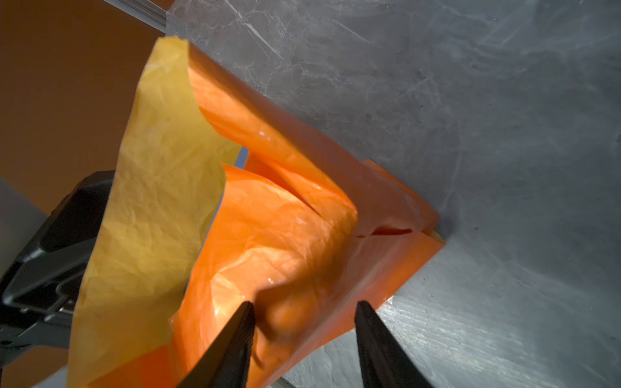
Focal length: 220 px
**Tell me the sideways offset of the wrapping paper at pixel (322, 235) relative to the end effector.**
0.6 centimeters right

**Point the gripper at the wrapping paper at pixel (322, 235): going by the camera picture, up or down?**
up

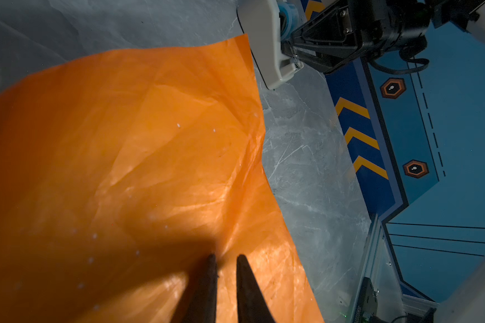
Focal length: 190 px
**Tell me the sideways offset of the wrapping paper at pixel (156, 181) relative to the end effector.**
3.0 centimeters left

**Point the gripper at the wrapping paper: going by the camera picture, up or down?**
up

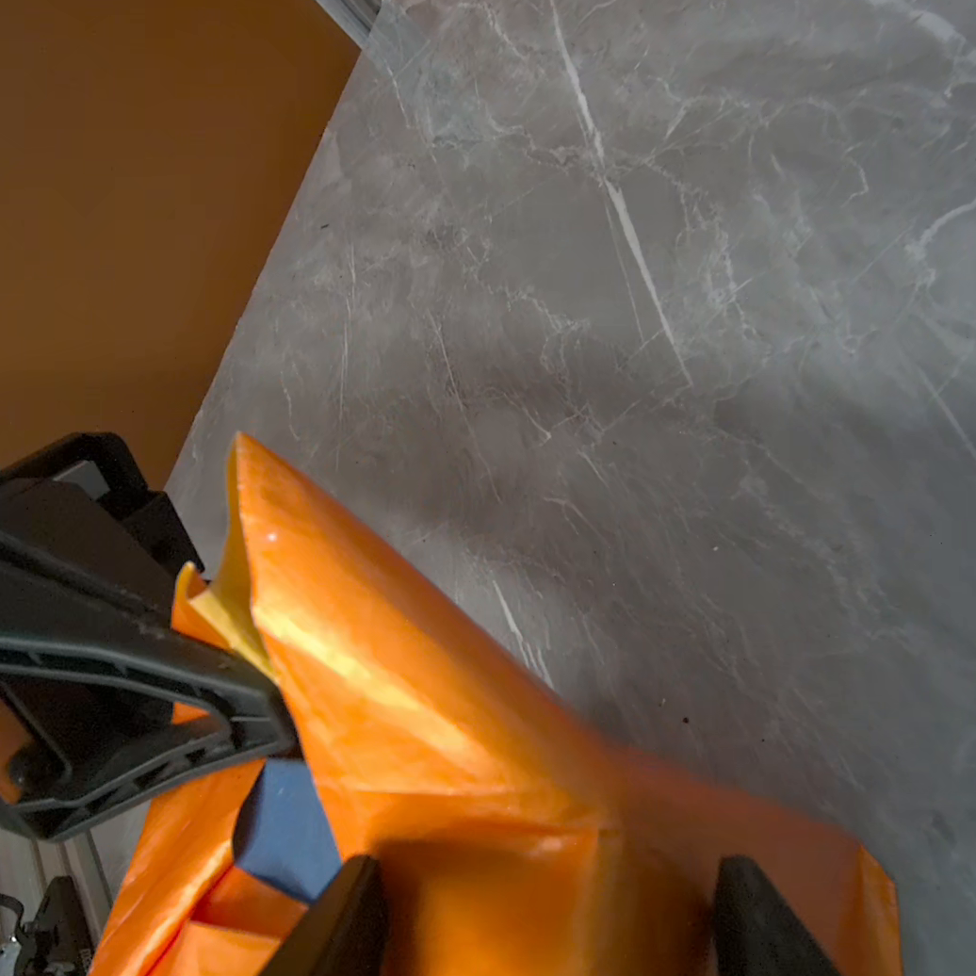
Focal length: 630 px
**Tell me the sideways offset of the orange paper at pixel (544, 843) relative to the end effector.**
0.1 centimeters left

**Point the gripper at the orange paper: going by the camera picture, up or down?**
up

